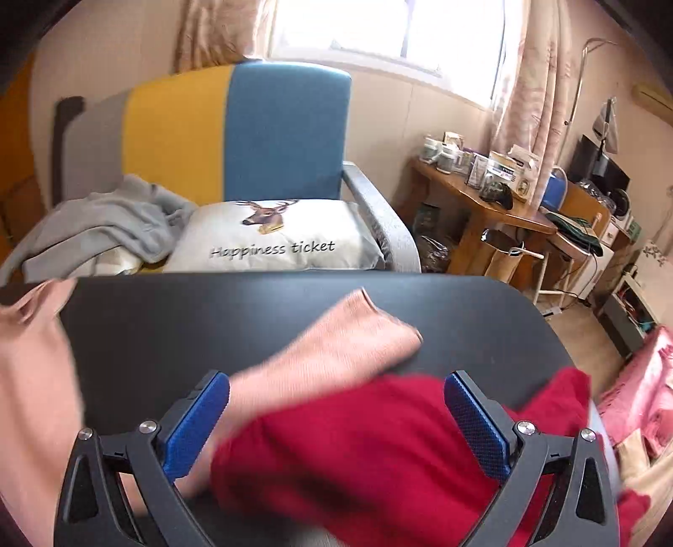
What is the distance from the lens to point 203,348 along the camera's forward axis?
0.836ft

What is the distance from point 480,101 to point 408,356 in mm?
1313

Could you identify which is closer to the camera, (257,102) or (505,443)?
(505,443)

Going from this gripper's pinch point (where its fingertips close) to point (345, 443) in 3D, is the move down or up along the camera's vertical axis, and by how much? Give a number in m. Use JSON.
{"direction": "down", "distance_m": 0.067}

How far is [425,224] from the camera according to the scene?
113.3 cm

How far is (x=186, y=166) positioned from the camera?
0.611 metres

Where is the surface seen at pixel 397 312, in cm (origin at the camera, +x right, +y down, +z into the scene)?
(8.1, 2.3, 33.0)

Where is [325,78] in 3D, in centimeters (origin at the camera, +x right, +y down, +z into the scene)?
(-2.8, -64.7, 57.6)

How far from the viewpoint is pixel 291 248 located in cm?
54.0

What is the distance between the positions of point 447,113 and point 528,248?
69.5cm

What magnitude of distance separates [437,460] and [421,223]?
3.715ft

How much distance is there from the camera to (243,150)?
2.088 ft

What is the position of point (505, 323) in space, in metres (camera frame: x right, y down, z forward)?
(0.265, 0.044, 0.339)

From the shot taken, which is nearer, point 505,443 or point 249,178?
point 505,443

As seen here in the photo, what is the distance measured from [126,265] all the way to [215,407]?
2.086 feet

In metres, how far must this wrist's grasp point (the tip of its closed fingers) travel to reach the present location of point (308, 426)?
0.072

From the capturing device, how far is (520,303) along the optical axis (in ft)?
1.253

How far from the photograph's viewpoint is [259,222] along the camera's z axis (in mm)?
570

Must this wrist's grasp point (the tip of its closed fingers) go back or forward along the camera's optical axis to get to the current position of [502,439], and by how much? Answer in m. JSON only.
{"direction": "back", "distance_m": 0.067}

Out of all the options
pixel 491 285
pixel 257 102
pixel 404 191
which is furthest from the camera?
pixel 404 191

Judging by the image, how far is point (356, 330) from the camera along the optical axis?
27.8cm

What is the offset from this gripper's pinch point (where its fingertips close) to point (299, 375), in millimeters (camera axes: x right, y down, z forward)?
(-33, 35, 94)

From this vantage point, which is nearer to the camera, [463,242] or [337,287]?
[337,287]

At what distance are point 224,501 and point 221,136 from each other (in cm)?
80.5

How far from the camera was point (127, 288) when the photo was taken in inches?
11.77

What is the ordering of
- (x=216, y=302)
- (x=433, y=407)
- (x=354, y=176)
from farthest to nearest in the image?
(x=354, y=176), (x=216, y=302), (x=433, y=407)

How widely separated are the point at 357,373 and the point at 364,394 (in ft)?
0.113
